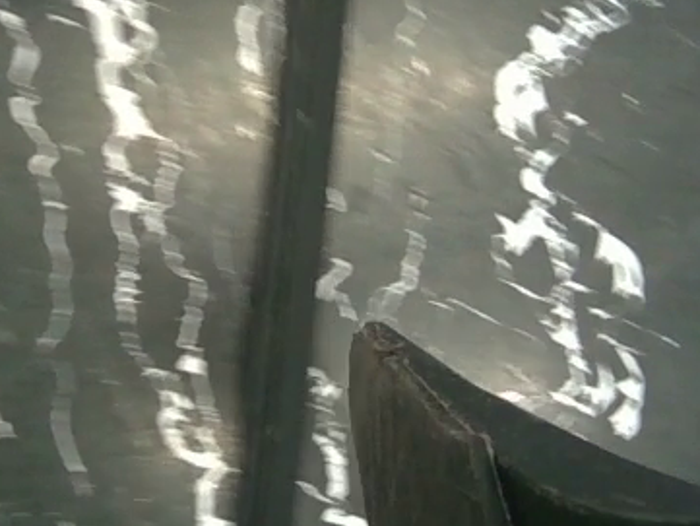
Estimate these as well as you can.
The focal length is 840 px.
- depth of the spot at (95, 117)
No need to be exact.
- about 31cm
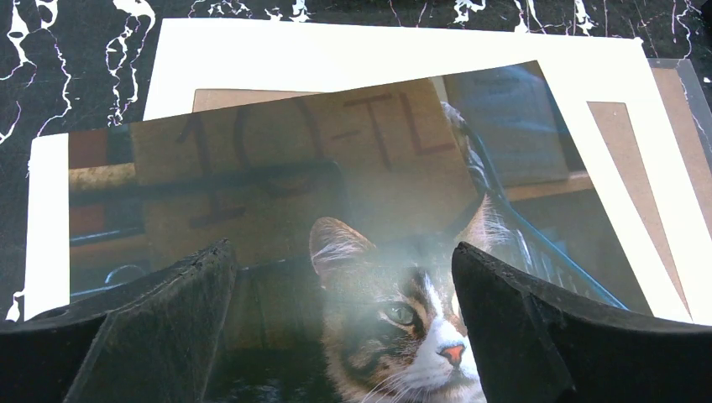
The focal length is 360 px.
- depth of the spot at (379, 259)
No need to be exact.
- about 17cm
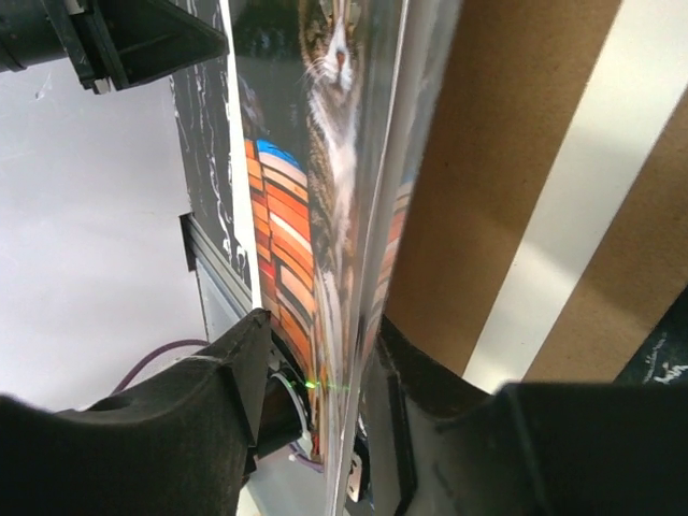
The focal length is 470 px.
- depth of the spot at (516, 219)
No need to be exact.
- about 17cm
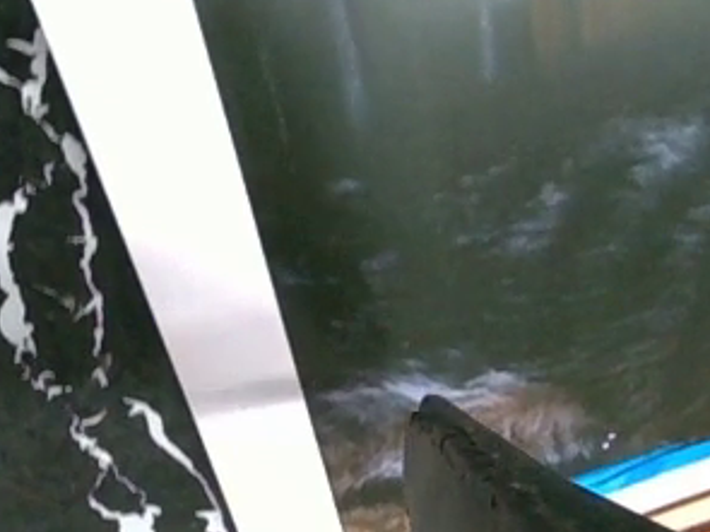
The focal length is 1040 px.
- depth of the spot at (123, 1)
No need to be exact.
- about 11cm
